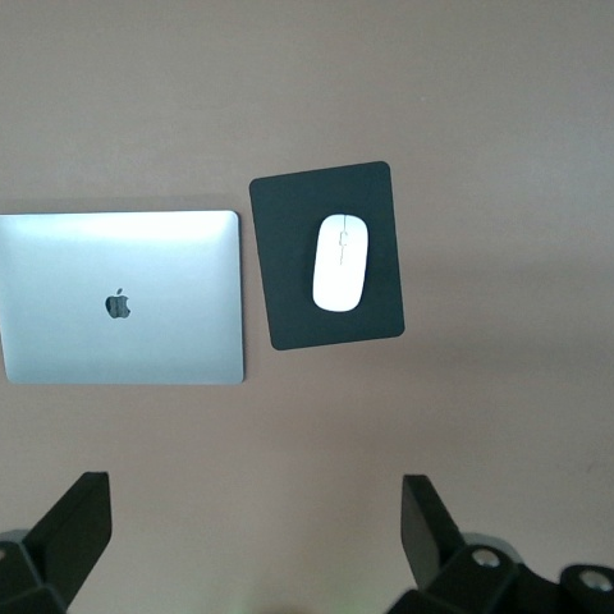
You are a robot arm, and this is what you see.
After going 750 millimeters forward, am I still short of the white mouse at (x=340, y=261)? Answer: no
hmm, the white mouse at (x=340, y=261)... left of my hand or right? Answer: right
